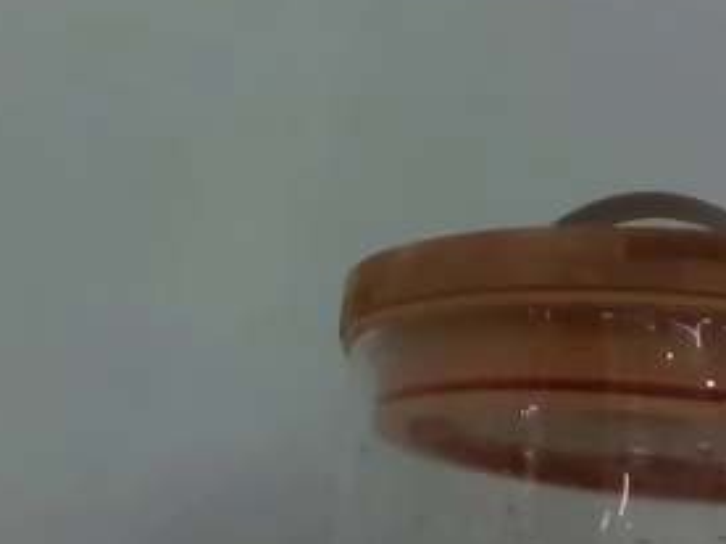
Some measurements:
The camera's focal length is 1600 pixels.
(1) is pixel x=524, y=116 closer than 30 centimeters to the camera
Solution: no
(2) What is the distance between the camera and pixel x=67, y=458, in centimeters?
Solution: 43.8 centimeters
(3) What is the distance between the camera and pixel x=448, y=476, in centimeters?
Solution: 36.0 centimeters
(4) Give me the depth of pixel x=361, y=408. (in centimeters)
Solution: 38.0 centimeters
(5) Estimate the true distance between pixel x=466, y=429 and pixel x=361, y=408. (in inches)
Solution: 1.6 inches
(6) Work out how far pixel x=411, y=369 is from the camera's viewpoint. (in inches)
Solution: 13.7 inches
